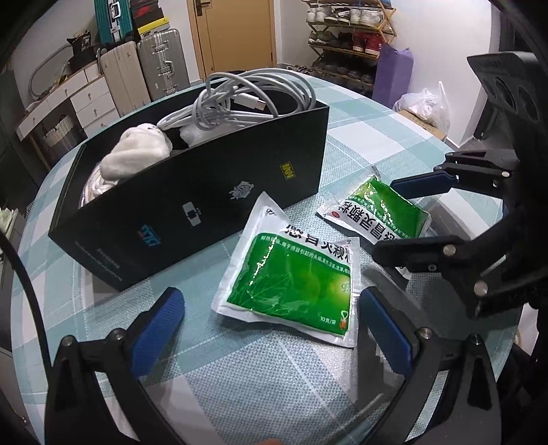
| distance from the surface at [229, 174] to the black box located at [206, 202] | 2.1 centimetres |
| sensor-to-surface at [403, 84] distance | 92.0 centimetres |
| the surface at [365, 328]–the surface at [162, 216] distance | 13.1 centimetres |
